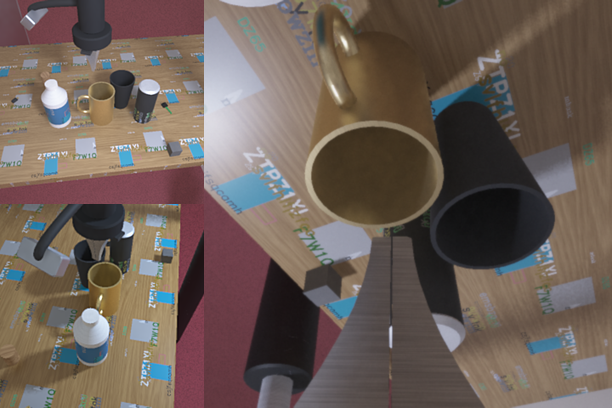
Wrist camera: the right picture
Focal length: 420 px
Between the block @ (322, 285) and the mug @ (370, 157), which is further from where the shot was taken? the block
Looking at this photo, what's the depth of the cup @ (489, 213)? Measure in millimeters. 299 mm
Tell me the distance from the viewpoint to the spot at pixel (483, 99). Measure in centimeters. 31.1 cm
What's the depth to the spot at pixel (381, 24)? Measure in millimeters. 269 mm
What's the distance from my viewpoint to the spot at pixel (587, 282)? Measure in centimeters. 47.2 cm
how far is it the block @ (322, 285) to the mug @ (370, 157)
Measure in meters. 0.175 m
